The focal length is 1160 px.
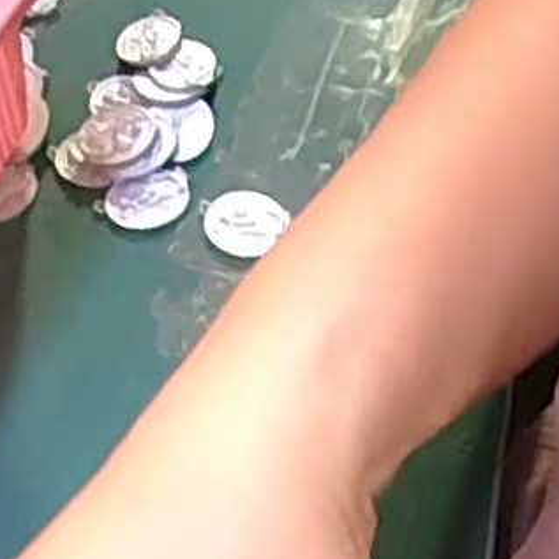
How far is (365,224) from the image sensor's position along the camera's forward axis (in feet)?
0.70

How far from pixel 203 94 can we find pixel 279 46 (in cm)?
3.1

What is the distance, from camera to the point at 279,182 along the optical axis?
1.158 ft

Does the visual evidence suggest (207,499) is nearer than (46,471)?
Yes

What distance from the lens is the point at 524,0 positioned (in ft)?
0.83

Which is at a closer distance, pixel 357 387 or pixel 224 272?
pixel 357 387

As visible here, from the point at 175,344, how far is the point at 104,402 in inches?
0.98

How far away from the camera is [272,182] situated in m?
0.35

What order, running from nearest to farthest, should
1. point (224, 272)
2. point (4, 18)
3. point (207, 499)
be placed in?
1. point (207, 499)
2. point (4, 18)
3. point (224, 272)

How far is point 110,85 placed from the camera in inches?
14.79

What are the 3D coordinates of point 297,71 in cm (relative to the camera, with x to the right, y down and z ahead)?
(0.6, -6.7, 37.2)

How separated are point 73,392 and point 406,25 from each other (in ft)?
0.52

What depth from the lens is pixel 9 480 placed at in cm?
31.6

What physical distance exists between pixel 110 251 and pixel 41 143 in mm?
45

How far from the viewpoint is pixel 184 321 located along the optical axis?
33.2 centimetres

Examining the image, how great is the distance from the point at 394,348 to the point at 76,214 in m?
0.17

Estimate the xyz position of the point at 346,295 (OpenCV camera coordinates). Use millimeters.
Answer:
(12, 3, 203)

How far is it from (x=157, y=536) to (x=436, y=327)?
6.2 centimetres

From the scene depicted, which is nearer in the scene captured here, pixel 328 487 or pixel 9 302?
pixel 328 487

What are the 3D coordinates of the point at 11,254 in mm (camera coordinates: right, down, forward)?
(-79, -8, 352)

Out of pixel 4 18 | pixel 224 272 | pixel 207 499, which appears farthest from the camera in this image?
pixel 224 272

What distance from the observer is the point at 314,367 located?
19.7cm

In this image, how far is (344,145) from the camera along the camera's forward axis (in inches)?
13.93
